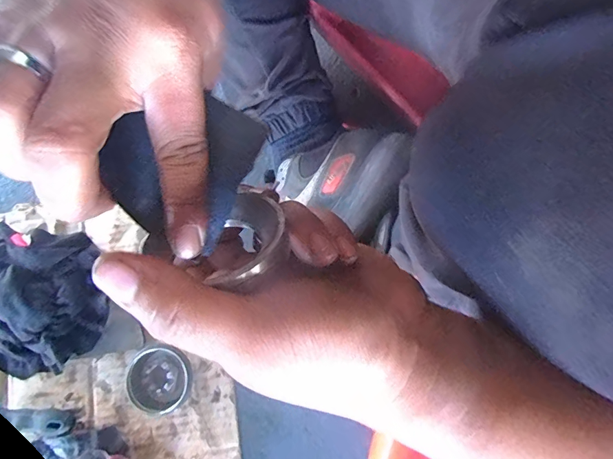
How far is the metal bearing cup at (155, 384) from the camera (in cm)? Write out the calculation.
Edge pixels: (158, 343), (158, 415)
True size: about 8.2 cm
Size in the image = 415 - 343 = 72 px
Focal length: about 420 px
Distance from the camera = focal length * true size / size in the image = 420 * 8.2 / 72 = 47.8 cm
